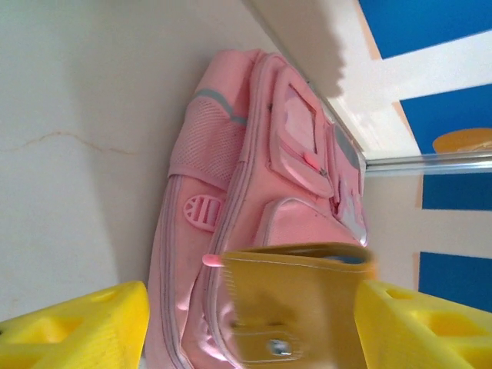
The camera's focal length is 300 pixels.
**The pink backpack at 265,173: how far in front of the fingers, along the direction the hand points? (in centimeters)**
Ignoring sideways offset, the pink backpack at 265,173 is ahead of the fingertips along the approach axis by 20.7 centimeters.

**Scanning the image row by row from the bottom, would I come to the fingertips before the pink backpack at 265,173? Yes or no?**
Yes.

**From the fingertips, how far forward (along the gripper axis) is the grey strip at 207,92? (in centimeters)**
The axial distance from the jaws to the grey strip at 207,92 is 24.9 centimeters.

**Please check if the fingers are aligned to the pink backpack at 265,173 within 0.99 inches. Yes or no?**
no

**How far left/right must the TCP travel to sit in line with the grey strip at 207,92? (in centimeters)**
Lining my fingers up with the grey strip at 207,92 takes a sideways move of 4.4 centimeters to the left.

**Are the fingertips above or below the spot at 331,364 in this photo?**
The fingertips appear above the spot at 331,364 in the photo.

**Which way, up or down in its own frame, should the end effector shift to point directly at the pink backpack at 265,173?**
In gripper coordinates, the vertical direction toward the pink backpack at 265,173 is down.

